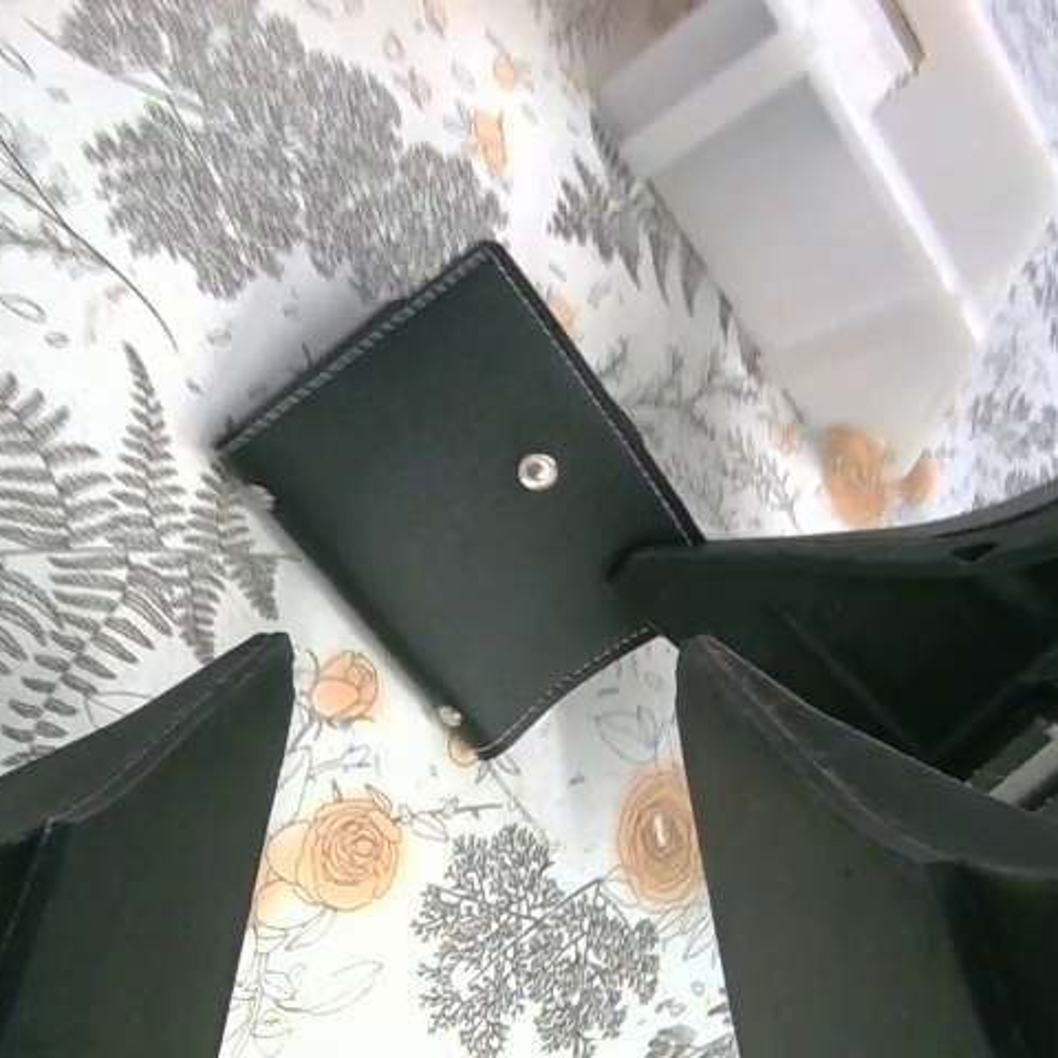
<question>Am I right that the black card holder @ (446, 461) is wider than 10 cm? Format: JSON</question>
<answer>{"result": false}</answer>
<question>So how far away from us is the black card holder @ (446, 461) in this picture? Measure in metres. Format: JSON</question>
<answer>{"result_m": 0.223}</answer>
